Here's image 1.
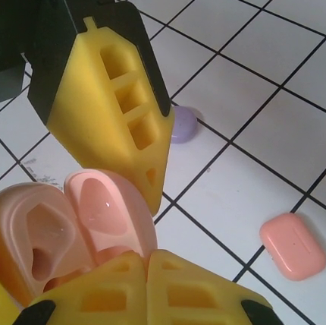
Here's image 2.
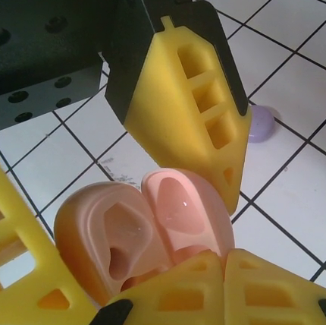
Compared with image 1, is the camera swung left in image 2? Yes.
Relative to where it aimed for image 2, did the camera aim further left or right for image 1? Right.
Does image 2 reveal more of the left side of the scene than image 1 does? Yes.
